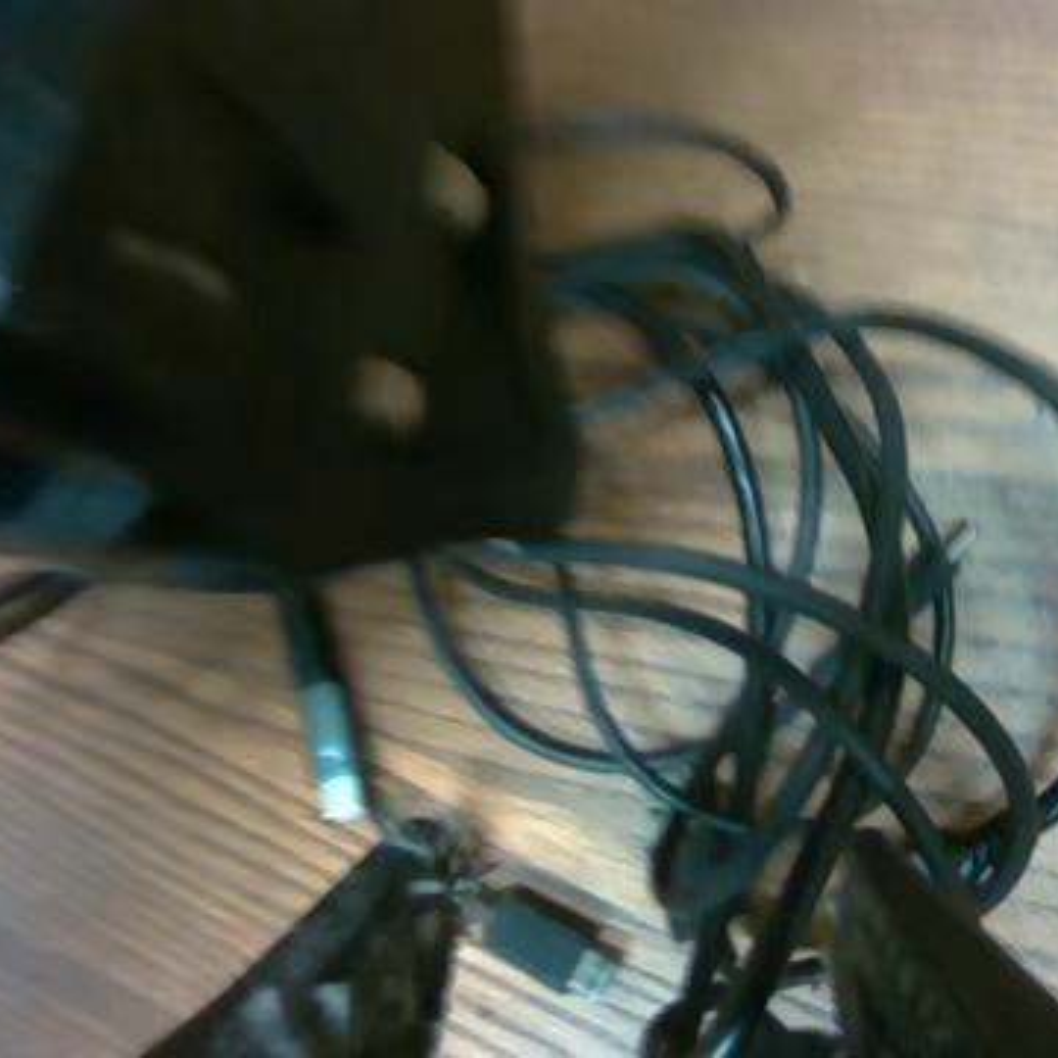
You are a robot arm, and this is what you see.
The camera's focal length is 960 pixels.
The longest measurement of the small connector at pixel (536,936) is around 0.027 m.
